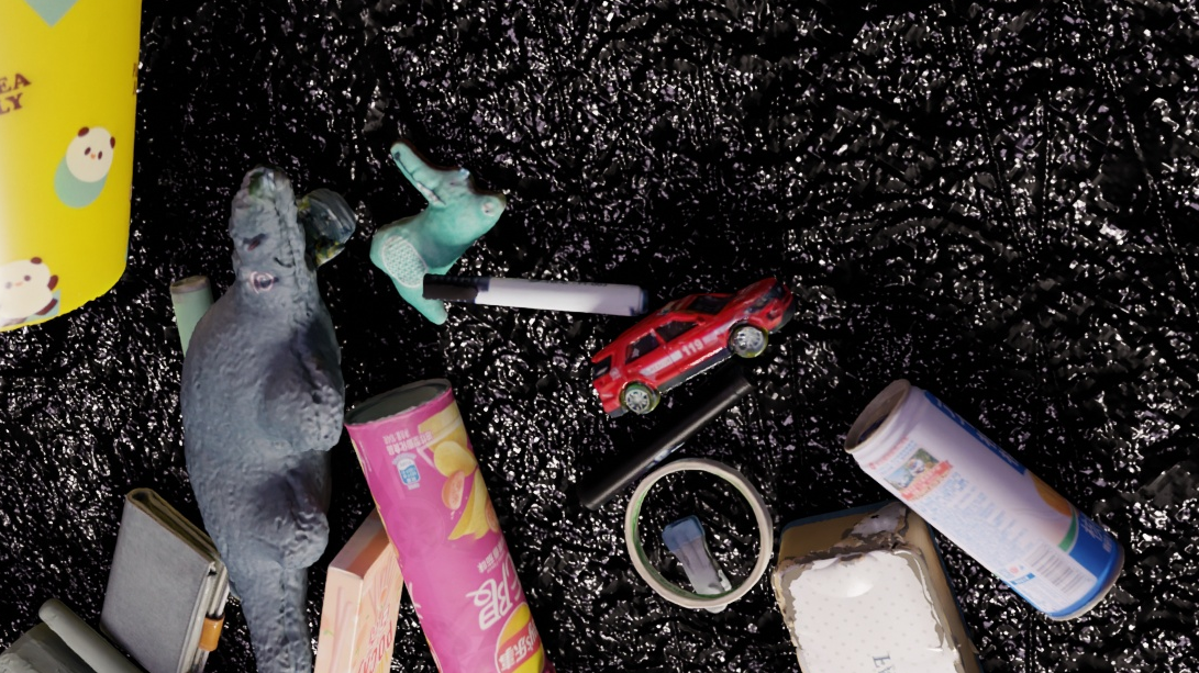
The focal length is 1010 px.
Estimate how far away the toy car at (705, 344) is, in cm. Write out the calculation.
Edge pixels: (595, 390), (789, 289)
Real size ≈ 11.9 cm
Size in pixels = √((789 - 595)² + (390 - 289)²) = 219 px
Distance = focal length · real size / size in pixels = 1010 · 11.9 / 219 = 54.9 cm
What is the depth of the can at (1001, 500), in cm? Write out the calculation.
Edge pixels: (865, 406), (1104, 595)
Real size ≈ 15.7 cm
Size in pixels = √((1104 - 865)² + (595 - 406)²) = 305 px
Distance = focal length · real size / size in pixels = 1010 · 15.7 / 305 = 52.0 cm
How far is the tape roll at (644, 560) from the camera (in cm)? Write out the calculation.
Edge pixels: (698, 458), (698, 609)
Real size ≈ 8.8 cm
Size in pixels = 609 - 458 = 151 px
Distance = focal length · real size / size in pixels = 1010 · 8.8 / 151 = 58.9 cm
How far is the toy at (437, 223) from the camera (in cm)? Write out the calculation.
Edge pixels: (466, 169), (400, 296)
Real size ≈ 8.4 cm
Size in pixels = √((466 - 400)² + (296 - 169)²) = 143 px
Distance = focal length · real size / size in pixels = 1010 · 8.4 / 143 = 59.3 cm
